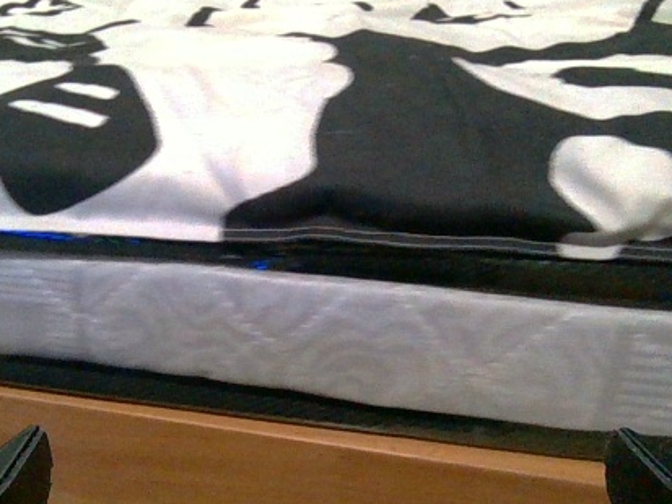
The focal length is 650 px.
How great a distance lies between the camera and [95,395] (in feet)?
0.822

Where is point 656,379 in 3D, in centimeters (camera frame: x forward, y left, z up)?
(22.6, -10.8, -4.4)

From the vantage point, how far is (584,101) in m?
0.256

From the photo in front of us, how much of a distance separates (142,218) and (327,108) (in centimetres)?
8.2

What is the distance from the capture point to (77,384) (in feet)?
0.833

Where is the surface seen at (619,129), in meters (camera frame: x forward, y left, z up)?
(0.237, -0.096, 0.042)

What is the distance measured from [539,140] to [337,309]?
90mm

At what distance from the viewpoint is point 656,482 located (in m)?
0.088

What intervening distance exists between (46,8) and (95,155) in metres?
0.309

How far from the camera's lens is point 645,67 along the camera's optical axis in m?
0.290

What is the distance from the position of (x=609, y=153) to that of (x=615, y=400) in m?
0.084

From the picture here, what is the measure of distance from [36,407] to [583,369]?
20.8cm

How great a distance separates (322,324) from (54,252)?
0.342 feet

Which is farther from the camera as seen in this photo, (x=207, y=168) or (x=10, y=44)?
(x=10, y=44)

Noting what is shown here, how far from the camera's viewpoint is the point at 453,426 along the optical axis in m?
0.241

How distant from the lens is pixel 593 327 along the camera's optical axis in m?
0.222

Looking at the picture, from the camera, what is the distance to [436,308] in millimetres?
227

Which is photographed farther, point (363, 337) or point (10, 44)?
point (10, 44)

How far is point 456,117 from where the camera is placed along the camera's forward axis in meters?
0.248

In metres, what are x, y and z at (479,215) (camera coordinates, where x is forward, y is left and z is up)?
(0.213, -0.045, 0.011)
